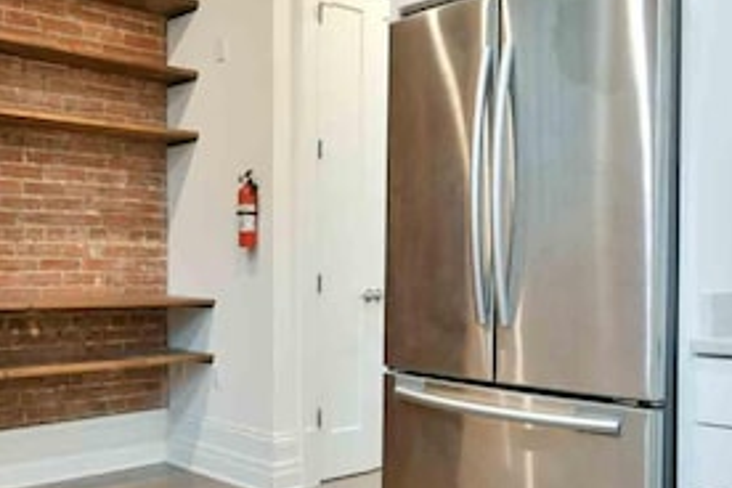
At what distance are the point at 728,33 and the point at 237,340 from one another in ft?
8.92

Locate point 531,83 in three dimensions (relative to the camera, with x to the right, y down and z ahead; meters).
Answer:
(0.42, -0.41, 2.36)

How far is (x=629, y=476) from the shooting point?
215cm

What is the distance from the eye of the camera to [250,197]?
4251 mm

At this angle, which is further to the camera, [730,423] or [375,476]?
[375,476]

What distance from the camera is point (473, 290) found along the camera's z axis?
8.01 feet

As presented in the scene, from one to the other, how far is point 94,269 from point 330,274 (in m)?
1.24

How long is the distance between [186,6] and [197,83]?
16.1 inches

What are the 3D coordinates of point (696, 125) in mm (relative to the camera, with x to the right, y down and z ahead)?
(774, -278, 2219)

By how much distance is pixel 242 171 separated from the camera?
4.34 metres

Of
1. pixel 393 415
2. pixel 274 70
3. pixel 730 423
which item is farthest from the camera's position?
pixel 274 70

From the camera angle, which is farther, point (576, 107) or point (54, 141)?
point (54, 141)

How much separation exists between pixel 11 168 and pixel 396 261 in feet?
7.77

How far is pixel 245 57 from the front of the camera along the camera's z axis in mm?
4335

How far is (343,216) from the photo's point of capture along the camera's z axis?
14.9 ft

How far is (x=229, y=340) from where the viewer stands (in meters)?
4.38

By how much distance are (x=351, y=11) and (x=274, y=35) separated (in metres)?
0.54

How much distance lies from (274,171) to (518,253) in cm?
207

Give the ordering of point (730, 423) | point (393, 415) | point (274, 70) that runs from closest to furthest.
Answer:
point (730, 423) → point (393, 415) → point (274, 70)

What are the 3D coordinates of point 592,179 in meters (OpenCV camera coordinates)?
(0.54, -0.16, 2.24)

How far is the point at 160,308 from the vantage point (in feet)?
15.2

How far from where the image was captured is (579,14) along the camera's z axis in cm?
228

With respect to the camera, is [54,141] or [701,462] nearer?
[701,462]
